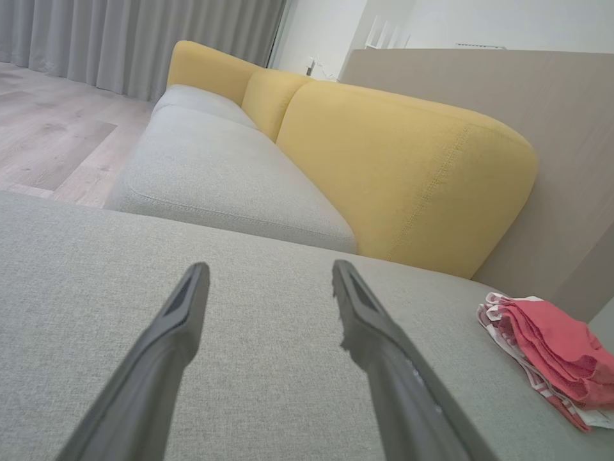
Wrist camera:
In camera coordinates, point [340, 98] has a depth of 114 cm.
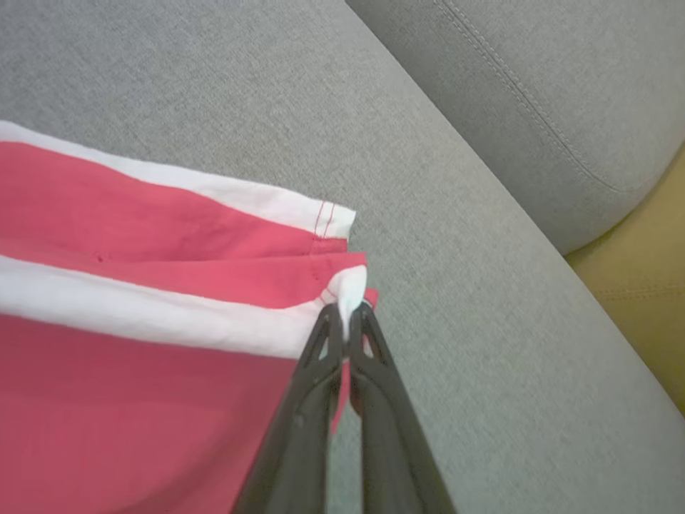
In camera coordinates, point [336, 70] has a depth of 24 cm.
